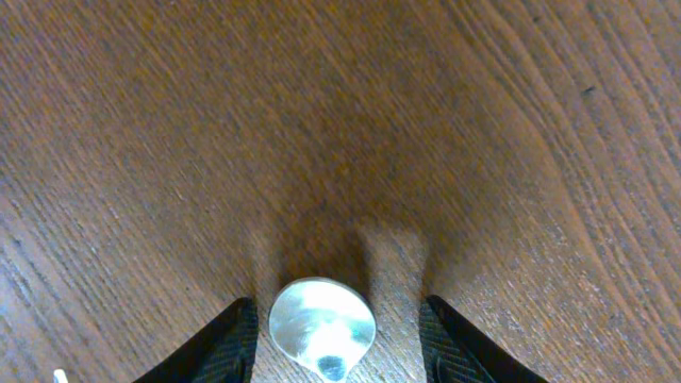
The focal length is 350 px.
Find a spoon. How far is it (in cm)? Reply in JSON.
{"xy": [322, 322], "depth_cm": 9.0}
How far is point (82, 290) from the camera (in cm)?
9.8
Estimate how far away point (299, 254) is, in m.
0.097
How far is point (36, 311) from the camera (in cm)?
9.9
